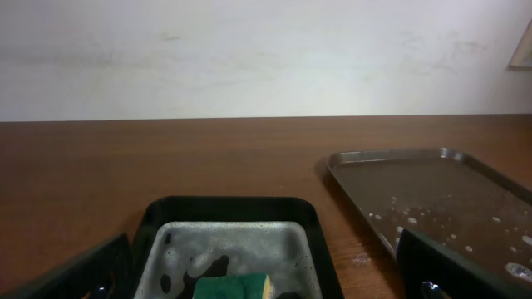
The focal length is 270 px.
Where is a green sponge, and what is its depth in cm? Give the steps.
Pixel: (244, 286)
Endpoints: (195, 286), (269, 286)
Size in the image = 269 - 195 = 74 px
Physical size ≈ 6.4 cm
Depth = focal length · physical size / size in the image = 270 · 6.4 / 74 = 23.4 cm
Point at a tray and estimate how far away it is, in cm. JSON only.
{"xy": [429, 191], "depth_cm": 42.6}
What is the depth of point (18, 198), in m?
0.35
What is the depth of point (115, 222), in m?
0.33
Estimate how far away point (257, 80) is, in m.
0.60
